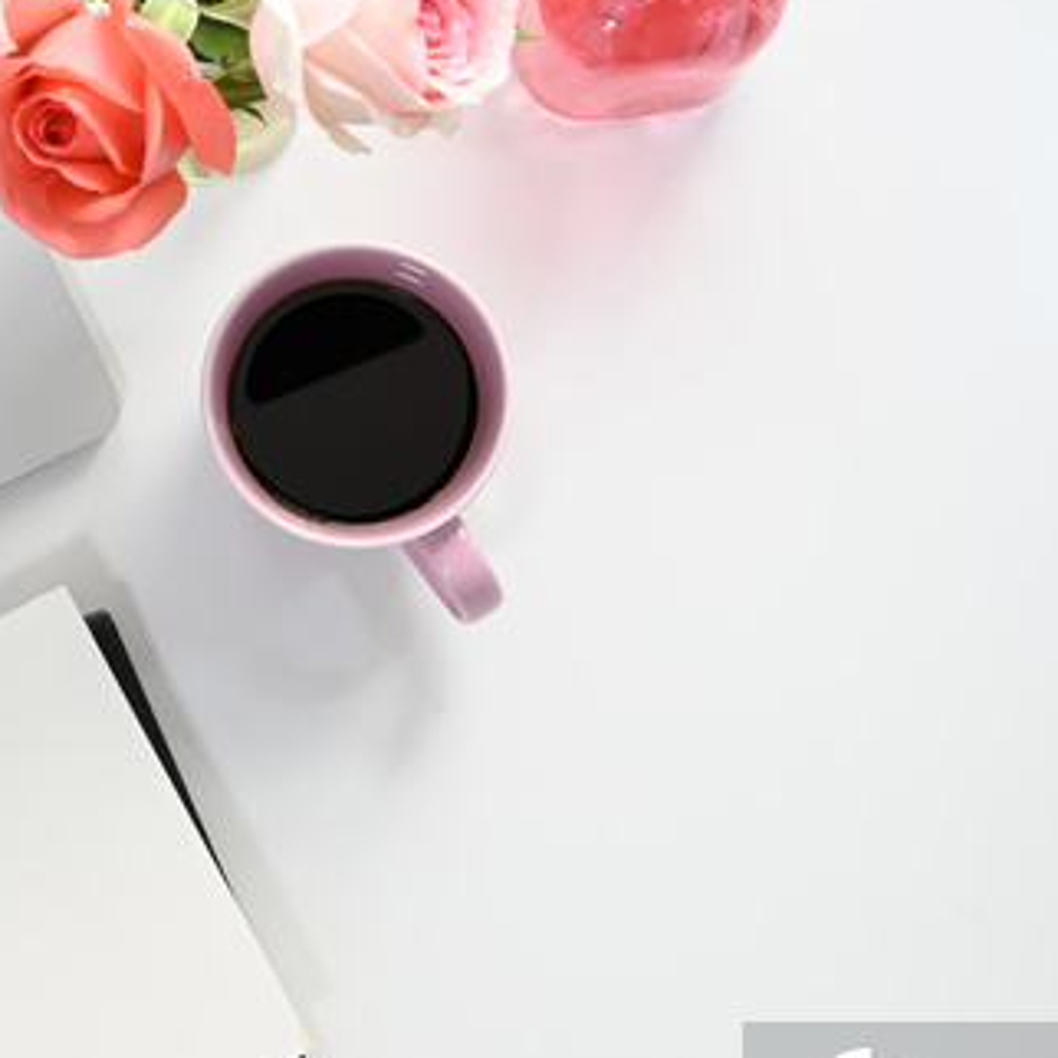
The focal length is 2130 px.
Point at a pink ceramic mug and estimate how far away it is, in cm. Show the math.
Pixel: (363, 409)
Edge pixels: (274, 267), (491, 612)
Span in pixels = sqrt((491 - 274)**2 + (612 - 267)**2) = 408 px
Real span ~ 11.4 cm
Depth = focal length * real span / span in pixels = 2130 * 11.4 / 408 = 59.5 cm
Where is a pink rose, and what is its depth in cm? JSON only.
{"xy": [83, 123], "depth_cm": 43.0}
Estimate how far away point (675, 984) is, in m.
0.653
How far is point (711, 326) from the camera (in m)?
0.654
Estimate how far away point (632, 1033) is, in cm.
65.2
